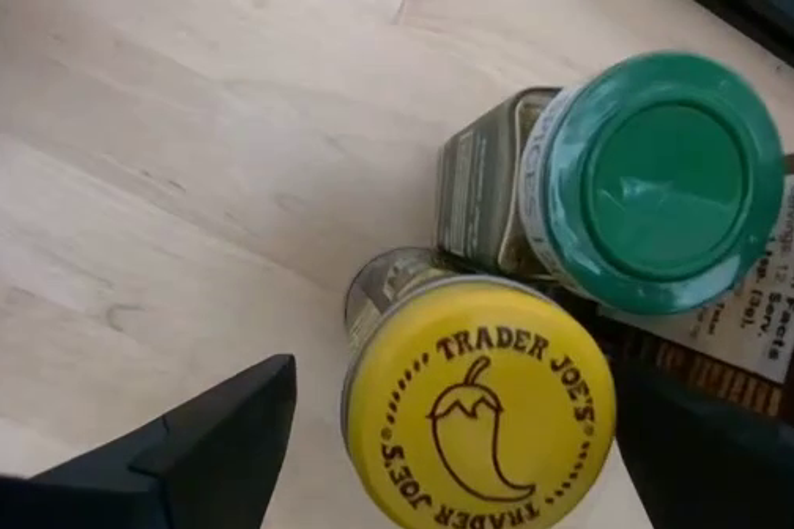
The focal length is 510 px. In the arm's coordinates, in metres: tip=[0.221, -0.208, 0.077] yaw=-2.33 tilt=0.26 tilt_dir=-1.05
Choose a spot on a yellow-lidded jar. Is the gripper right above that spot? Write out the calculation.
Yellow-lidded jar: pixel (479, 408)
Going straight down, the gripper lands at: (452, 372)
Offset right in the picture ≈ 0.001 m
Offset up in the picture ≈ -0.001 m
Picture right, in the arm's axes = (cos(yaw), sin(yaw)) = (cos(-2.33), sin(-2.33)) = (-0.688, -0.725)
Picture up, in the arm's axes = (-sin(yaw), cos(yaw)) = (0.725, -0.688)
Move = offset right · picture right + offset up · picture up = 0.001 · (-0.688, -0.725) + (-0.001) · (0.725, -0.688) = (-0.001, 0.000) m
Target = tip + move = (0.221, -0.208) + (-0.001, 0.000) = (0.220, -0.208) m
Distance to move = √((-0.001)² + 0.000²) = 0.001 m
Lined up (within 0.02 m)? 0.001 < 0.02, so yes
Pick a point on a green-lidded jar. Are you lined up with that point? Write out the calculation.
Green-lidded jar: pixel (664, 170)
Going straight down, the gripper lands at: (452, 372)
Offset right in the picture ≈ 0.032 m
Offset up in the picture ≈ 0.040 m
Picture right, in the arm's axes = (cos(yaw), sin(yaw)) = (cos(-2.33), sin(-2.33)) = (-0.688, -0.725)
Picture up, in the arm's axes = (-sin(yaw), cos(yaw)) = (0.725, -0.688)
Move = offset right · picture right + offset up · picture up = 0.032 · (-0.688, -0.725) + 0.040 · (0.725, -0.688) = (0.007, -0.051) m
Target = tip + move = (0.221, -0.208) + (0.007, -0.051) = (0.228, -0.259) m
Distance to move = √(0.007² + (-0.051)²) = 0.051 m
Lined up (within 0.02 m)? 0.051 ≥ 0.02, so no
